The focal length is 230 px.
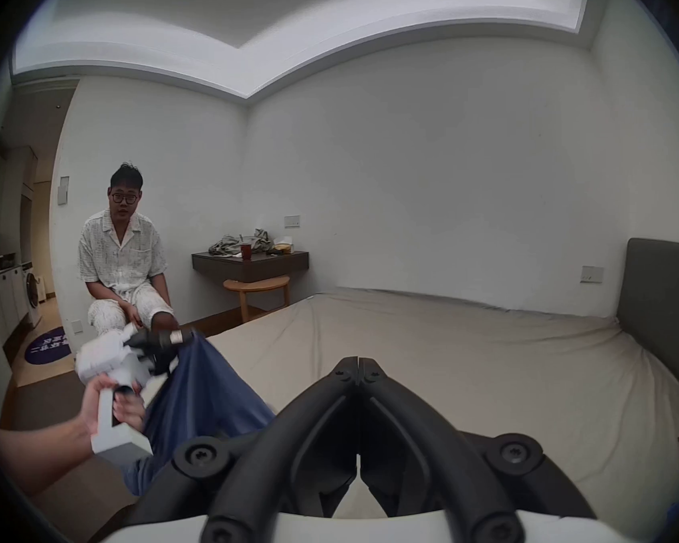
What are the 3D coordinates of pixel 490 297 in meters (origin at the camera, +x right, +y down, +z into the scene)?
(0.899, 0.163, 1.158)

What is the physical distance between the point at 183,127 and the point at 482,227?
2.582 metres

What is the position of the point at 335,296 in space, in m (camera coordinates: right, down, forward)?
(-0.027, 0.160, 1.476)

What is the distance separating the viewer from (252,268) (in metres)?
1.403

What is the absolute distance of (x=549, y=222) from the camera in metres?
0.893

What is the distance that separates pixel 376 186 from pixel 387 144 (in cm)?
29.6

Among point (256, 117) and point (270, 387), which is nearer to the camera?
point (270, 387)

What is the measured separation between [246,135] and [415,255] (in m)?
2.185

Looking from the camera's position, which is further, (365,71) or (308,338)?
(365,71)

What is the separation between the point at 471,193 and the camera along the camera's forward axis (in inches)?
44.23

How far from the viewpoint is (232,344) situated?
2.778 feet

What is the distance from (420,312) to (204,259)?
171.8 centimetres

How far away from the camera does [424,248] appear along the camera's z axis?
1342mm

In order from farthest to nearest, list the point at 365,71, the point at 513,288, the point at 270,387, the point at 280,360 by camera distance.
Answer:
the point at 365,71
the point at 513,288
the point at 280,360
the point at 270,387

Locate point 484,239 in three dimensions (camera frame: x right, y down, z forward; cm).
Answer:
(83.1, -18.1, 113.2)

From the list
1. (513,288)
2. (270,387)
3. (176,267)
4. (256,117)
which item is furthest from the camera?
(256,117)

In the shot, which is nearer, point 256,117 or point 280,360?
point 280,360

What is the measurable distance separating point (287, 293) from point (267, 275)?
7.45 inches

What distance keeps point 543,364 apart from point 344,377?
0.901 metres

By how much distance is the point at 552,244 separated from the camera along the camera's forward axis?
90.1 cm

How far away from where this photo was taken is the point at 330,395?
0.081 meters

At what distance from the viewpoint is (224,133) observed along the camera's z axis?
191.5 centimetres

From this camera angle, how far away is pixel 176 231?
1730mm
